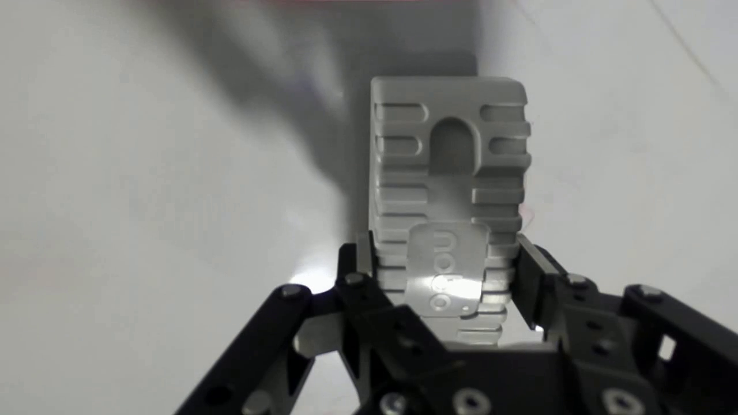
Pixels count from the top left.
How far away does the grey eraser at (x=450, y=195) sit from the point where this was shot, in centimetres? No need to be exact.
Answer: Close to 14 centimetres.
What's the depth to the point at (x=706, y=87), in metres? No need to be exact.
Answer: About 0.21 metres.
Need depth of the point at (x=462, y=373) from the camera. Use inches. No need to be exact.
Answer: It's roughly 3 inches from the lens.
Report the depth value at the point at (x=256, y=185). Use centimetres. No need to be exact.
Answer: Roughly 18 centimetres.
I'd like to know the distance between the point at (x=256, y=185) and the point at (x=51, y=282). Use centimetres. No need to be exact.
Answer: I get 11 centimetres.
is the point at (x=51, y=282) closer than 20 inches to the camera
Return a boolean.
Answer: True
